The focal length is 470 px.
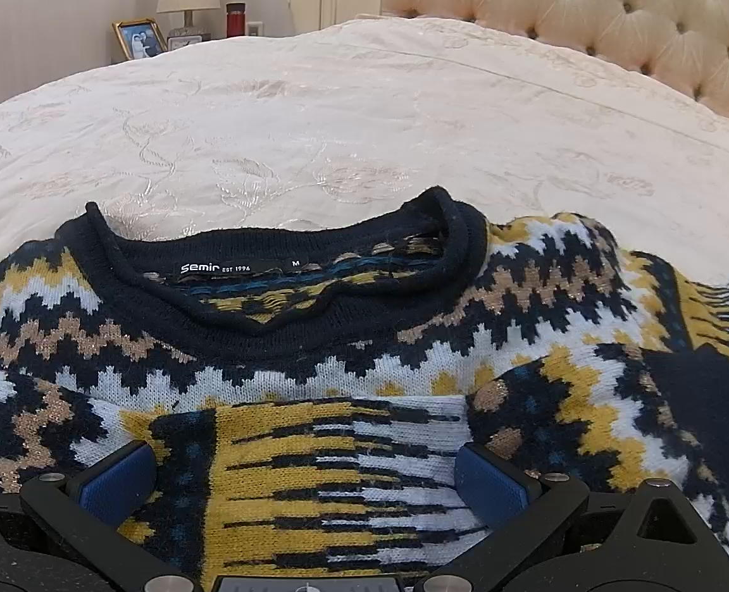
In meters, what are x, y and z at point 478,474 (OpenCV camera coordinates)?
(0.030, 0.045, 0.111)

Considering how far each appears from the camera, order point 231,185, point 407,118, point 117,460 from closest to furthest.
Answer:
1. point 117,460
2. point 231,185
3. point 407,118

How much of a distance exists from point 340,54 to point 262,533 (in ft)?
2.598

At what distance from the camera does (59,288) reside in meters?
0.154

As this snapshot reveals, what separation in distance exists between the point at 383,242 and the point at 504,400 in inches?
3.69

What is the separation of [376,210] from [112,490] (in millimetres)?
180

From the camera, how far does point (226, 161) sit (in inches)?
10.65

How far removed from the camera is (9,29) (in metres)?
0.832

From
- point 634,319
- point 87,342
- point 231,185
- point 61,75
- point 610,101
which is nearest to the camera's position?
point 87,342

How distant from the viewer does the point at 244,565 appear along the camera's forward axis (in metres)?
0.089

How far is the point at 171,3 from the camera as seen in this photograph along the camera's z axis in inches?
46.10

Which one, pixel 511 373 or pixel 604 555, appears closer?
pixel 604 555

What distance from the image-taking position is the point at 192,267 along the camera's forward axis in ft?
0.601

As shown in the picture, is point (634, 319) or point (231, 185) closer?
point (634, 319)

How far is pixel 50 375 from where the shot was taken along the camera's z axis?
12.6 centimetres

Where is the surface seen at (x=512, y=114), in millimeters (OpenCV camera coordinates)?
(177, -214, 505)

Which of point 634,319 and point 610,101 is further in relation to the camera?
point 610,101

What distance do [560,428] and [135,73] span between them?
0.609m

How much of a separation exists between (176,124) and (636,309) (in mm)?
331

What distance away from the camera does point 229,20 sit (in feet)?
3.980

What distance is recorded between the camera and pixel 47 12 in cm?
92.2

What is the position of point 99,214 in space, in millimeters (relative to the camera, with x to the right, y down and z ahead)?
(-122, -41, 192)

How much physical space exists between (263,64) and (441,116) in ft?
0.947
